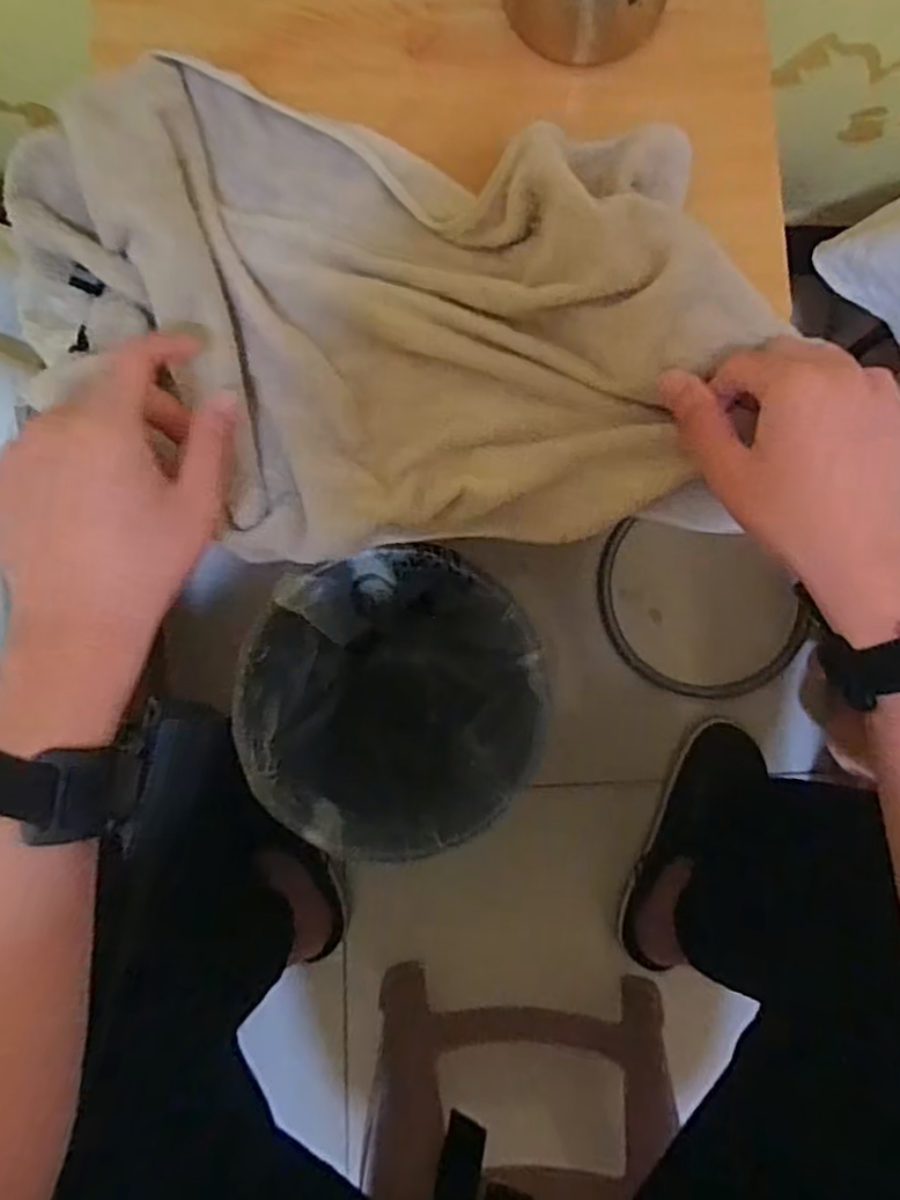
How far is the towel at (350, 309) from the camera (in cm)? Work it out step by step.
Endpoints: (4, 211), (788, 329)
Physical size ≈ 41.8 cm
Size in pixels = √((788 − 4)² + (329 − 211)²) = 793 px
Focal length ≈ 730 px
Depth = focal length × physical size / size in pixels = 730 × 41.8 / 793 = 38.5 cm
